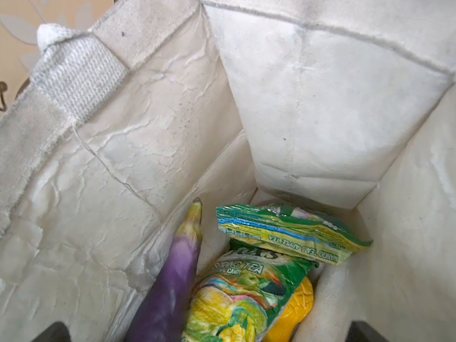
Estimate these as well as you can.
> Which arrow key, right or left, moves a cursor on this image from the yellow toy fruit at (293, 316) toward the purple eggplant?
Left.
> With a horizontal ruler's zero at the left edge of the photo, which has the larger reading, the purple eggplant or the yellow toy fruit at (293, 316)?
The yellow toy fruit.
